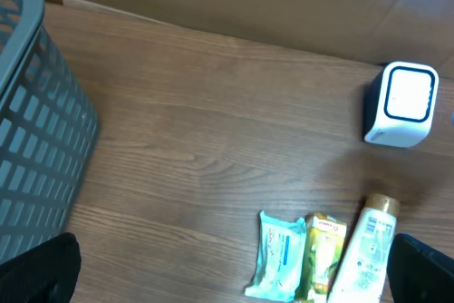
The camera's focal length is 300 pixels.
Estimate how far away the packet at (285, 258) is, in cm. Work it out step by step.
Real size ~ 6.3 cm
Endpoints: (259, 254), (301, 261)
Apparent size = sqrt((301 - 259)**2 + (261 - 254)**2) = 43 px
Depth = focal length * real size / apparent size = 300 * 6.3 / 43 = 44.0 cm
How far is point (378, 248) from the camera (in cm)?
43.5
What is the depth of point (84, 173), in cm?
50.1
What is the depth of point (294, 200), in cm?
49.4
